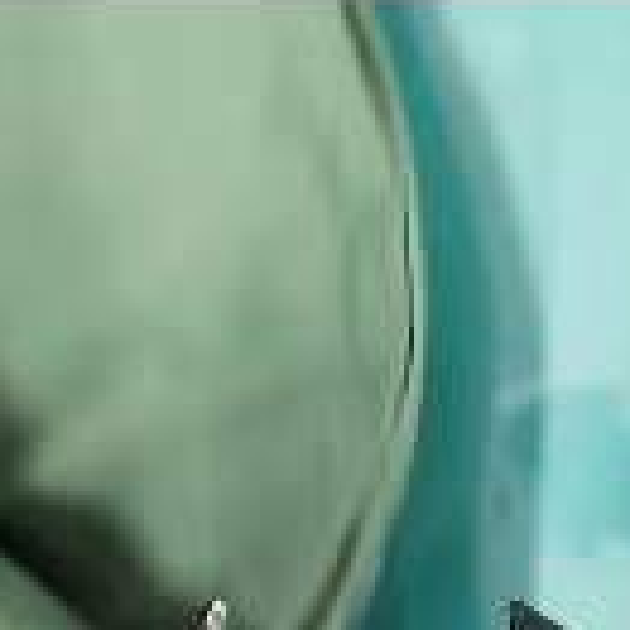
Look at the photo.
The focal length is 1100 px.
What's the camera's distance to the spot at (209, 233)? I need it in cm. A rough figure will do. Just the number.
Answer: 24
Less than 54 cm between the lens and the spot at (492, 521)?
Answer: Yes
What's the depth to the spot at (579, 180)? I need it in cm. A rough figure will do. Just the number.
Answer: 22
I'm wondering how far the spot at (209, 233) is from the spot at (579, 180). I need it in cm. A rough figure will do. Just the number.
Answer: 8
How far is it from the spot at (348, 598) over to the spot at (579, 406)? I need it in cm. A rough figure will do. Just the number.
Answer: 7
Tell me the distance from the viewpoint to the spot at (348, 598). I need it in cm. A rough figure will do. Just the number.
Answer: 24
